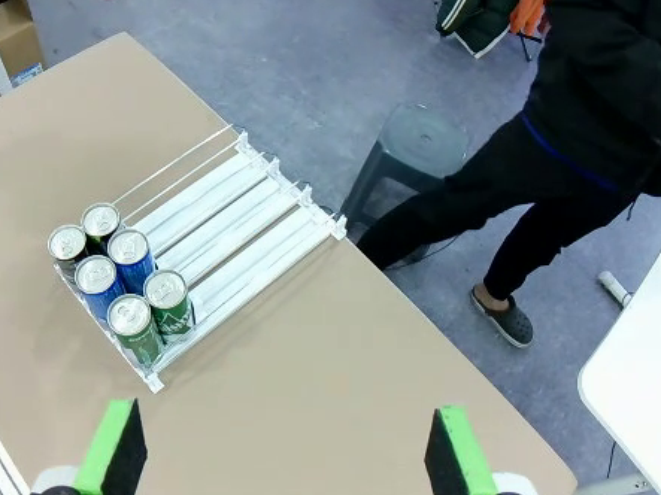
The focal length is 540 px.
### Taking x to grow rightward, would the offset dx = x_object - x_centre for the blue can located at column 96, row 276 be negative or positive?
negative

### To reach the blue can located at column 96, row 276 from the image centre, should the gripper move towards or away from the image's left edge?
towards

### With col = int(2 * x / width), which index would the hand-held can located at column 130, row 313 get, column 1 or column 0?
column 0

